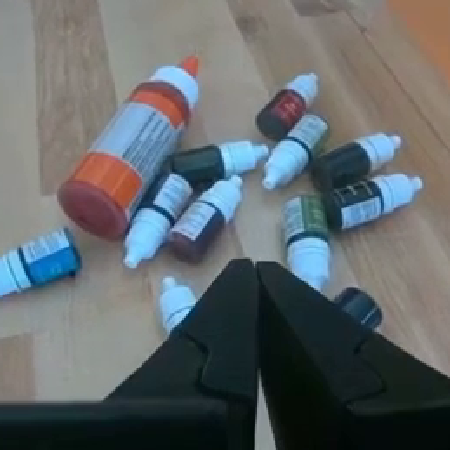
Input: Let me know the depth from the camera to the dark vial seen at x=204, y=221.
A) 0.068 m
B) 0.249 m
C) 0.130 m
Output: B
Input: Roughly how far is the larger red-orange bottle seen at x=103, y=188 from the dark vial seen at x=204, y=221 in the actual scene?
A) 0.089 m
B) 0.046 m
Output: B
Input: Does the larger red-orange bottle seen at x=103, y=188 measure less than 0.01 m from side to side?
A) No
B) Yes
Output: A
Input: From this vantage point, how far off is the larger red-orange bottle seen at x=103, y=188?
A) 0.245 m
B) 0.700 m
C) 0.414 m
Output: A
